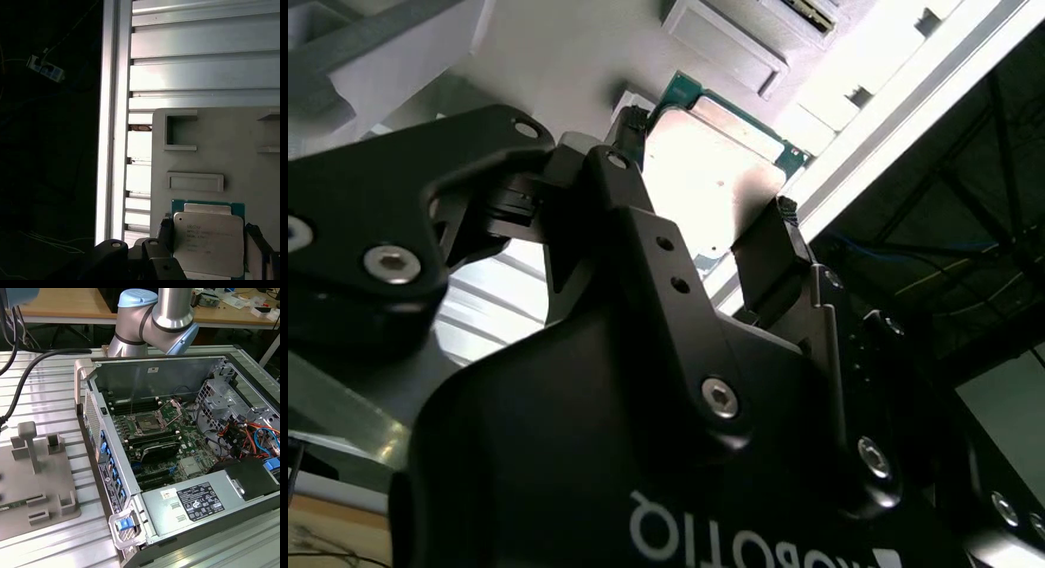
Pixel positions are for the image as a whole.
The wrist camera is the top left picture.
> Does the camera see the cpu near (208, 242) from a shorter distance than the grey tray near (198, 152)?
yes
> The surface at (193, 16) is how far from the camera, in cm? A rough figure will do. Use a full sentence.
From the viewpoint of this photo, the surface at (193, 16) is 26 cm away.
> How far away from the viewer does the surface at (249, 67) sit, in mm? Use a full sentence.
The z-distance from the camera to the surface at (249, 67) is 252 mm.
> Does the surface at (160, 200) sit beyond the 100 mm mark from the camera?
yes
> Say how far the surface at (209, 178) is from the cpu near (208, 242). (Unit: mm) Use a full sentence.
The segment joining the surface at (209, 178) and the cpu near (208, 242) has a length of 102 mm.
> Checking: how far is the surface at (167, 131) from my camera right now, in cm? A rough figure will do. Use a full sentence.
The distance from the camera to the surface at (167, 131) is 23 cm.
